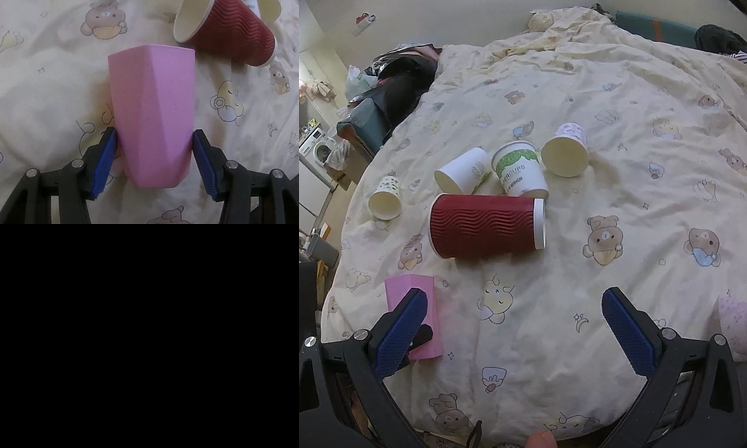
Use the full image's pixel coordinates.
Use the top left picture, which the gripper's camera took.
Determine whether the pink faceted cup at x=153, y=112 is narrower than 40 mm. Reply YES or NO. NO
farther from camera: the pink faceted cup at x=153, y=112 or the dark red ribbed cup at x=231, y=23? the dark red ribbed cup
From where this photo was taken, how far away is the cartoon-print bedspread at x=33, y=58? 136 mm
